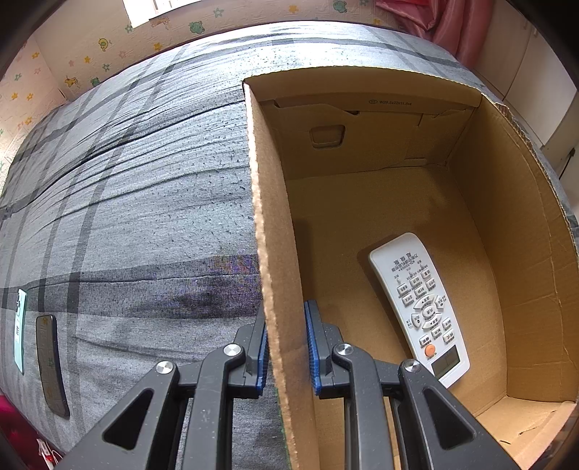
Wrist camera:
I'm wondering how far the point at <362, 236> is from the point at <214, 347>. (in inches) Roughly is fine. about 6 in
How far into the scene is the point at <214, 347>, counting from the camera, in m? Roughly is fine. about 0.16 m
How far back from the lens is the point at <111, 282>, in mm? about 185 mm
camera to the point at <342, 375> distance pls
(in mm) about 69 mm
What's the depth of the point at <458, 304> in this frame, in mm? about 150 mm
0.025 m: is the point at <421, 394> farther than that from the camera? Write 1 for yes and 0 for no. 1
